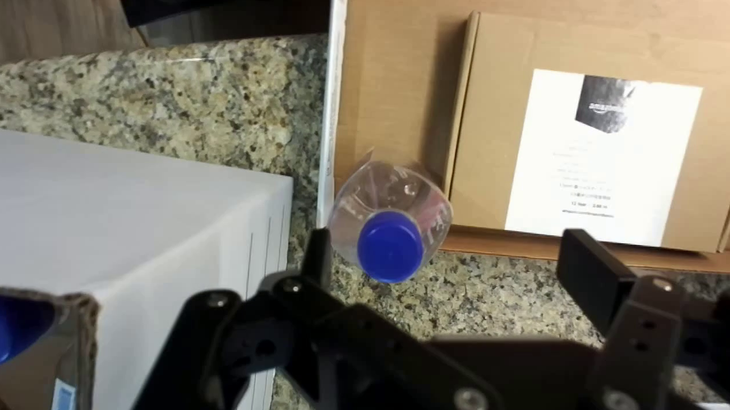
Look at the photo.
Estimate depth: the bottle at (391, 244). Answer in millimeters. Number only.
189
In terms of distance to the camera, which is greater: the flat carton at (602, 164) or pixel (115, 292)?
flat carton at (602, 164)
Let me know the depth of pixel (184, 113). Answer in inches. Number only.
14.2
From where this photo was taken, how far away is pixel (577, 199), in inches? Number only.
13.2
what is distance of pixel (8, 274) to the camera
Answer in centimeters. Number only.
12.2
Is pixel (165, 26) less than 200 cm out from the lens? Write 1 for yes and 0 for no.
1
